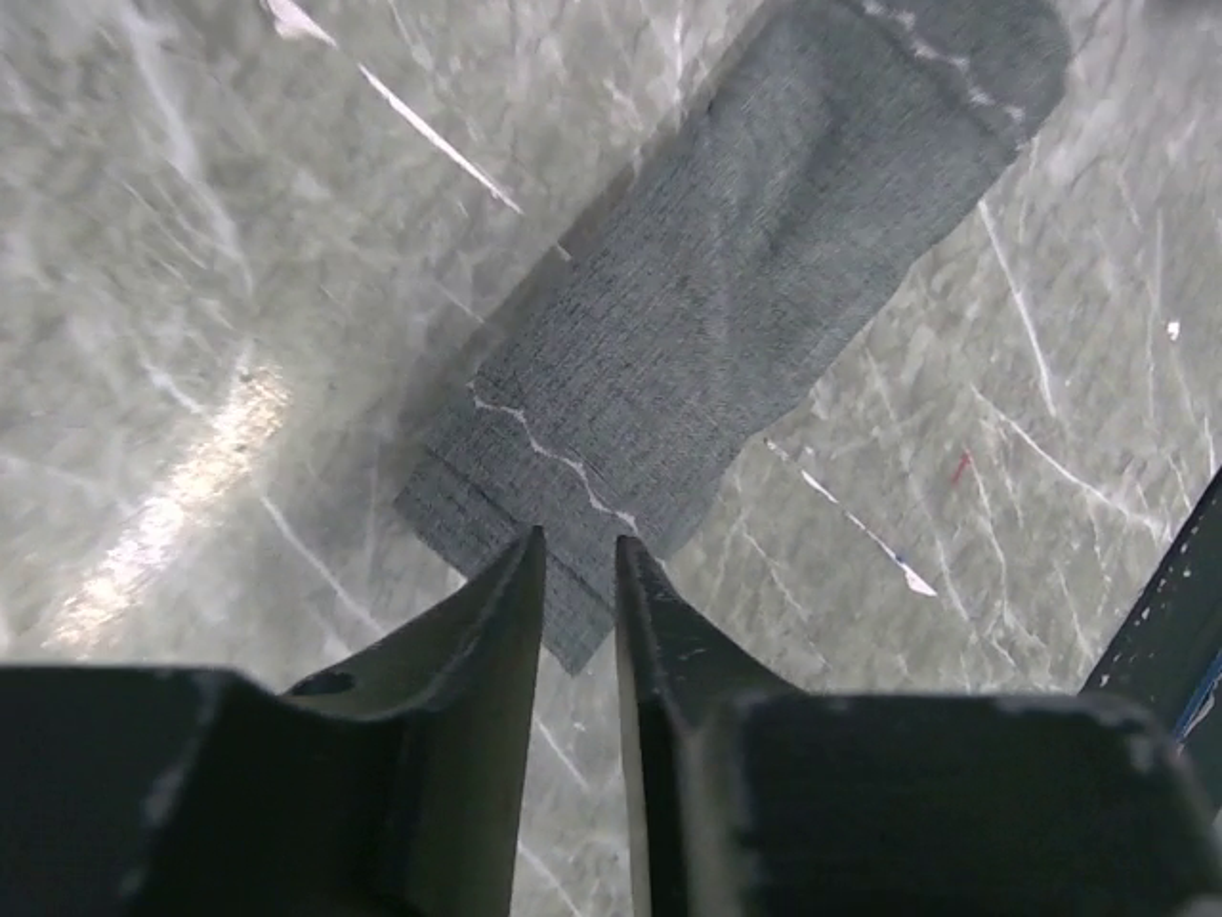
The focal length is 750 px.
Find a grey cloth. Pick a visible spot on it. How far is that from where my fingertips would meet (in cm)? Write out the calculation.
Where the fingertips would meet: at (578, 552), depth ≈ 14.9 cm
Grey cloth: at (863, 123), depth ≈ 23.8 cm
Ahead = object depth - fingertip depth = 23.8 - 14.9 = 8.9 cm
Right of the fingertips ≈ 8.8 cm
Down from the fingertips ≈ -12.7 cm
Total distance = √(ahead² + right² + down²) = √(8.9² + 8.8² + (-12.7)²) = 17.8 cm
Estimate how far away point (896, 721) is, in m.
0.033
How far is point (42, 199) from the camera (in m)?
0.201
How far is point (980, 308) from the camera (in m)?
0.308
